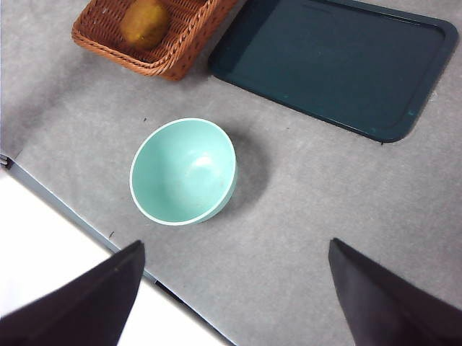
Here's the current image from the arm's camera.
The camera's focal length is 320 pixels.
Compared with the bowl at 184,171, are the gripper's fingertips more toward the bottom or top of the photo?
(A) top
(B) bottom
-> (B) bottom
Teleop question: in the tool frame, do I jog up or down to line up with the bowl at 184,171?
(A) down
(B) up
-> (A) down
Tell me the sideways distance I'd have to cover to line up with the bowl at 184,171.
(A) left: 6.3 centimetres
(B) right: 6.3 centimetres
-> (A) left: 6.3 centimetres
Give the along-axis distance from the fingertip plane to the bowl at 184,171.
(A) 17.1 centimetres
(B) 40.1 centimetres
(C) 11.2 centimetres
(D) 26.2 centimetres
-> (D) 26.2 centimetres
